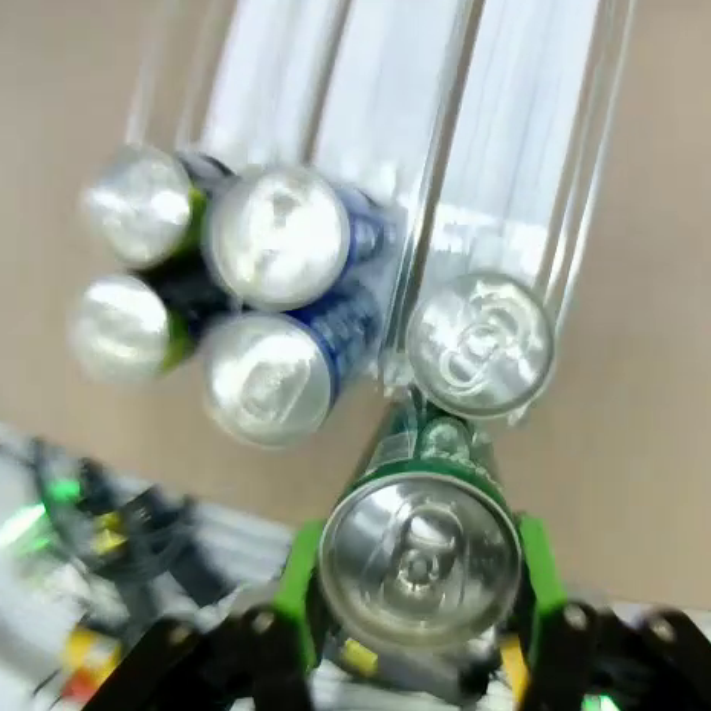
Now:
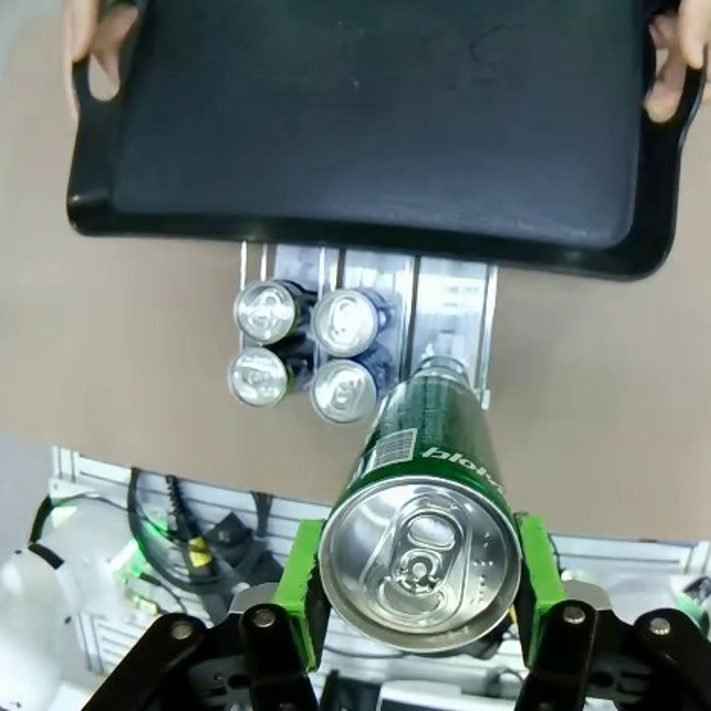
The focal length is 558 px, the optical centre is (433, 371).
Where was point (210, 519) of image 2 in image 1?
[127, 489]
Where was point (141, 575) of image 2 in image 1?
[46, 548]
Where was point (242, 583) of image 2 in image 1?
[163, 575]
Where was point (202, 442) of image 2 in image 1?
[93, 404]
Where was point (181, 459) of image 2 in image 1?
[66, 424]
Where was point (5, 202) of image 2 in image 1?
out of view
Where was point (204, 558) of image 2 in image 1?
[119, 539]
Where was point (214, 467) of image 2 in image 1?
[108, 441]
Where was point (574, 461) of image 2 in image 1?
[644, 502]
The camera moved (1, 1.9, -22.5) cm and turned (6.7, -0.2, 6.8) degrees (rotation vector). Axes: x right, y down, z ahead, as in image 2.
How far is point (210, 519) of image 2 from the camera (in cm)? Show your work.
In image 1: (127, 489)
Lens distortion: too large to triangulate
Depth ≈ 75.9 cm
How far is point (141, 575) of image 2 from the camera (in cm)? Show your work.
In image 1: (46, 548)
Lens distortion: too large to triangulate
Depth ≈ 72.6 cm
